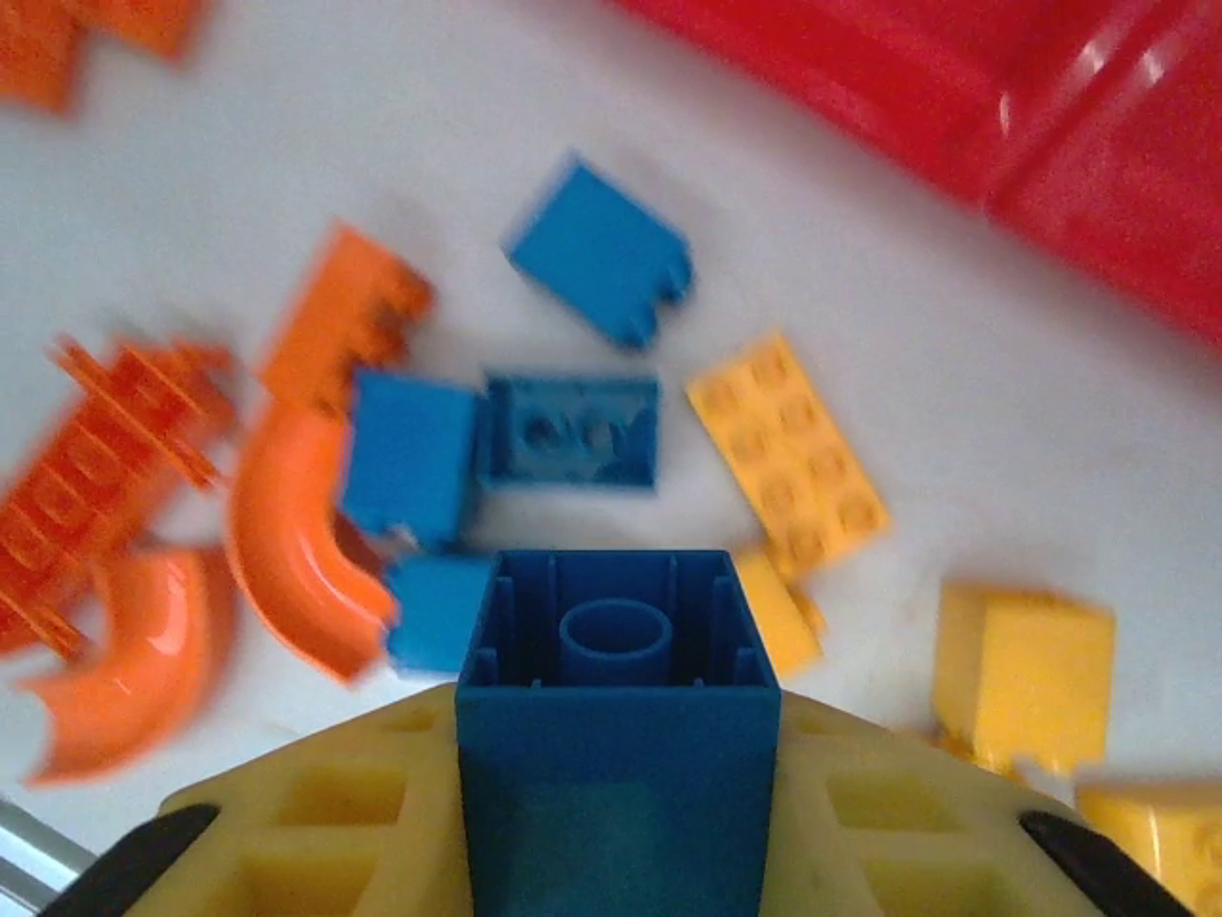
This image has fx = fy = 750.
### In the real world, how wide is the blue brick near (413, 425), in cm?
~3.3 centimetres

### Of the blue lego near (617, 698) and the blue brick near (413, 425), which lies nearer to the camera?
the blue lego

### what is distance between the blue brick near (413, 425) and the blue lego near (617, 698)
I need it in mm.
~140 millimetres

